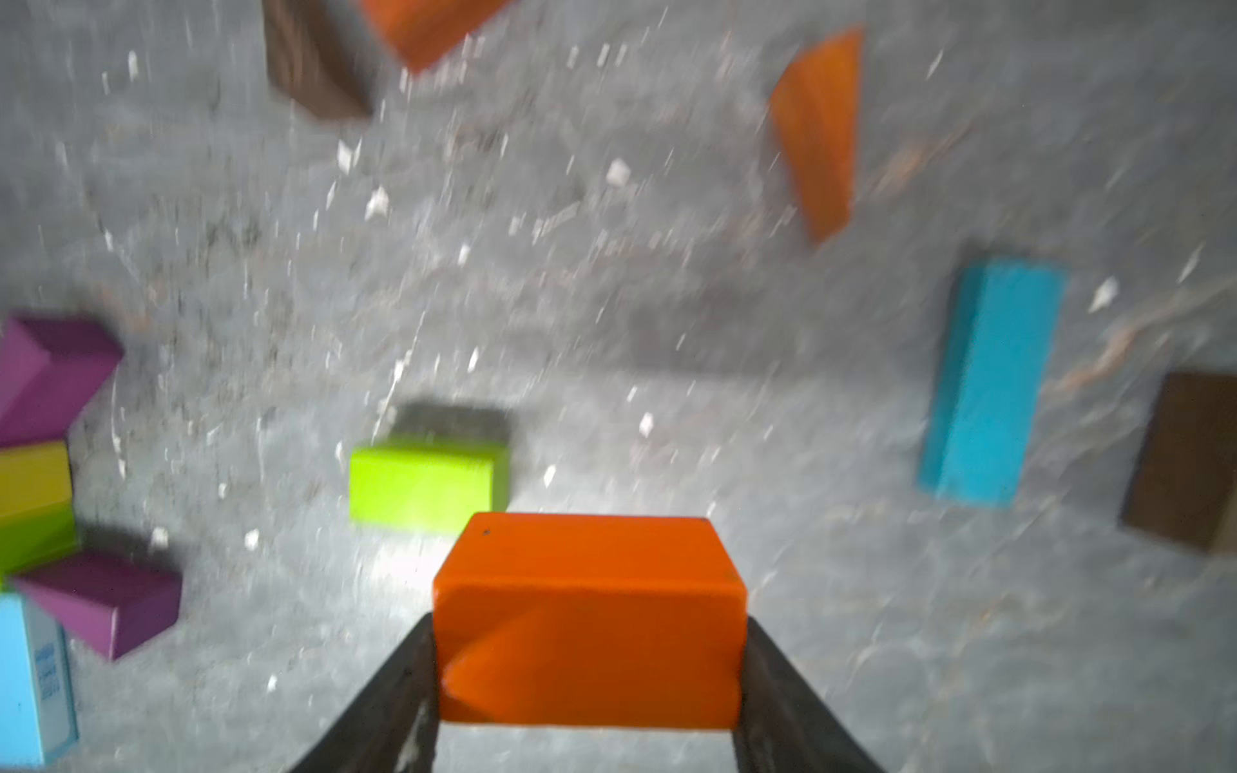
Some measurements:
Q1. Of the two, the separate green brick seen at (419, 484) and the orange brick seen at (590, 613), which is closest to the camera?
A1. the orange brick

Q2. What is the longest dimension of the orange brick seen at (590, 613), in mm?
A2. 62 mm

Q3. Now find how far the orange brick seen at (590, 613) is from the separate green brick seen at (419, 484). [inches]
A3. 4.6 in

